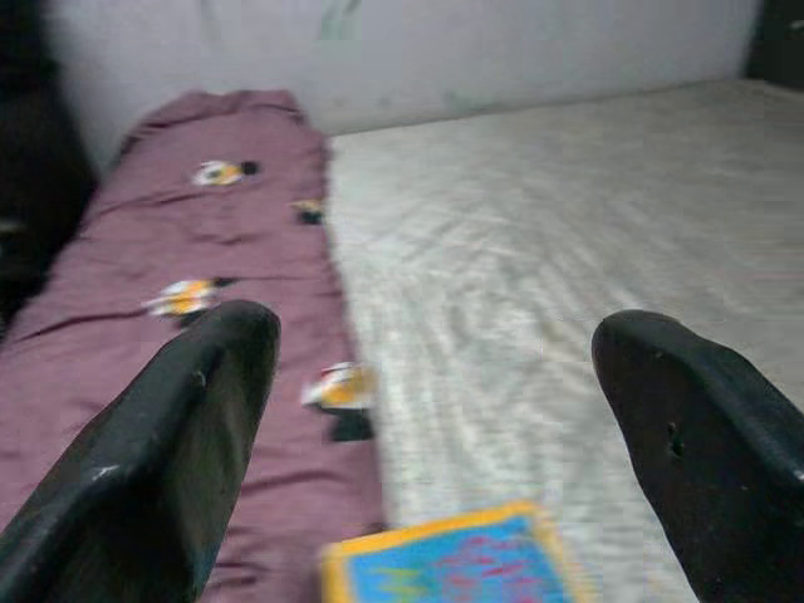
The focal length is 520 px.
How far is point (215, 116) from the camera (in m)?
1.216
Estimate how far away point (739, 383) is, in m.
0.067
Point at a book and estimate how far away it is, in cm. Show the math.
Pixel: (493, 555)
Opposite edges: (324, 552), (563, 552)
Apparent size = 563 - 324 = 239 px
Physical size ≈ 18.8 cm
Distance from the camera = focal length * physical size / apparent size = 520 * 18.8 / 239 = 40.9 cm
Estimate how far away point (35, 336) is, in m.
0.705
